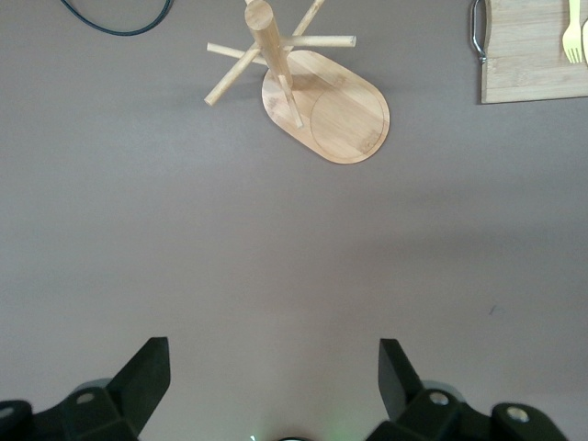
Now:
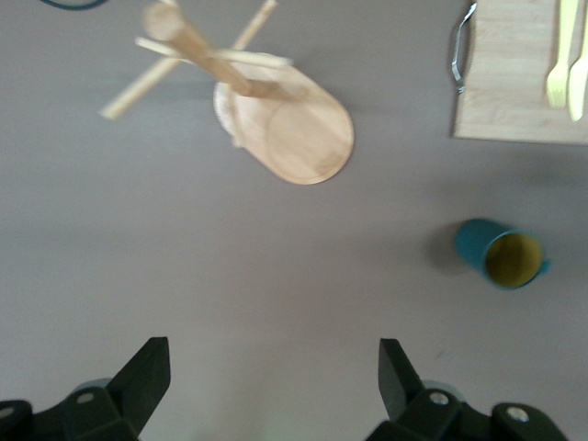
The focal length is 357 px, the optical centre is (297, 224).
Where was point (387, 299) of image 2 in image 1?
[437, 262]
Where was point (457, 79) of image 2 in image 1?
[479, 50]
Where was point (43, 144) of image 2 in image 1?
[111, 157]
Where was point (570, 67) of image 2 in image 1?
[582, 25]
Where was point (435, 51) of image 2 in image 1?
[455, 29]
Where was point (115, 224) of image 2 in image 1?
[180, 222]
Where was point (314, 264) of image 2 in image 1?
[365, 236]
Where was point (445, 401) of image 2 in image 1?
on the gripper
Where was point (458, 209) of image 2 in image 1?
[493, 169]
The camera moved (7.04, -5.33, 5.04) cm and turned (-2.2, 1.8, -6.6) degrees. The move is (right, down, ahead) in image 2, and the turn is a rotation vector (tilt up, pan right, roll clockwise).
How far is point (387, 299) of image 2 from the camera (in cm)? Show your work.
In image 1: (437, 262)
Lens distortion: small
Corrected for the turn = (437, 262) rotated by (2.2, -1.8, 6.6) degrees = (419, 263)
Disparity in y = 263 - 299 = -36 px
Pixels from centre = 263 - 224 = 39 px
Depth = (focal length * move down - pixels from centre * move ahead) / disparity = (357 * (-5.33) - 39 * 5.04) / (-36) = (-1902.81 - 196.56) / (-36) = -2099.37 / (-36) = 58.3 cm
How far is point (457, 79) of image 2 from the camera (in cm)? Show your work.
In image 1: (479, 50)
Lens distortion: small
Corrected for the turn = (479, 50) rotated by (2.2, -1.8, 6.6) degrees = (488, 57)
Disparity in x = 488 - 457 = 31 px
Pixels from centre = 488 - 297 = 191 px
Depth = (focal length * move right - pixels from centre * move ahead) / disparity = (357 * 7.04 - 191 * 5.04) / 31 = (2513.28 - 962.64) / 31 = 1550.64 / 31 = 50.0 cm
